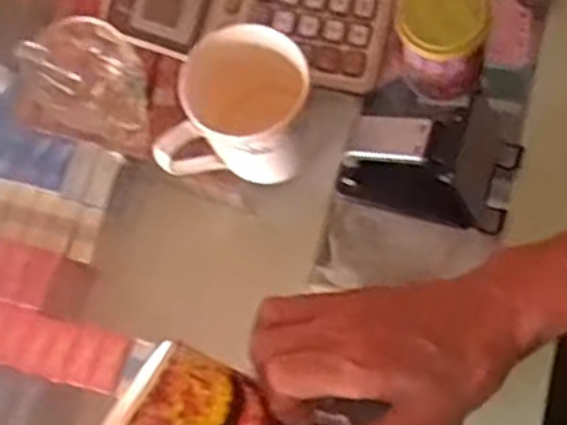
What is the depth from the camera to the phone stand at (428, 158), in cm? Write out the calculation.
Edge pixels: (353, 131), (516, 174)
Actual size across the line of sight ≈ 11.7 cm
Size in pixels = √((516 - 353)² + (174 - 131)²) = 169 px
Focal length ≈ 830 px
Depth = focal length × actual size / size in pixels = 830 × 11.7 / 169 = 57.5 cm
